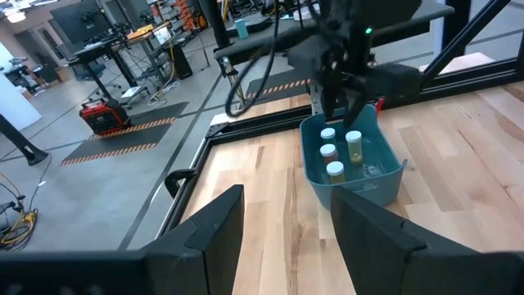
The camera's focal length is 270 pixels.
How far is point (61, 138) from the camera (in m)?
3.870
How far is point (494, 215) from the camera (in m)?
0.353
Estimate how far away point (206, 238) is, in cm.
6.4
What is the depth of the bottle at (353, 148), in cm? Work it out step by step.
True span ≈ 6.4 cm
Edges: (353, 131), (354, 164)
Span in the image = √((354 - 353)² + (164 - 131)²) = 33 px
Distance from the camera = focal length × true span / span in the image = 270 × 6.4 / 33 = 52.4 cm
